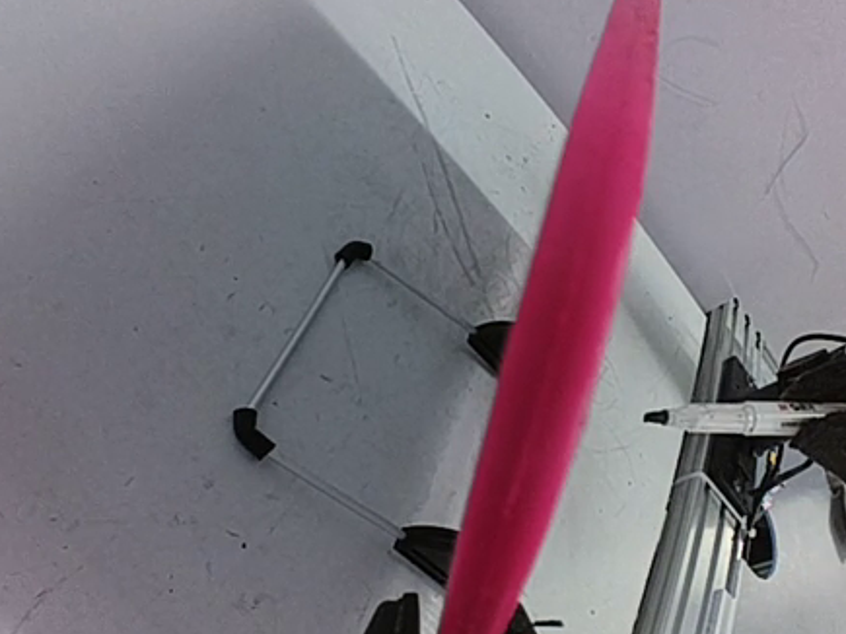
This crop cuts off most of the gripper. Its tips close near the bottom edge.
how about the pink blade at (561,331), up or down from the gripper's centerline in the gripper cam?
up

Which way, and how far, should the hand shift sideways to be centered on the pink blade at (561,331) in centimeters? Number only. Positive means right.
0.6

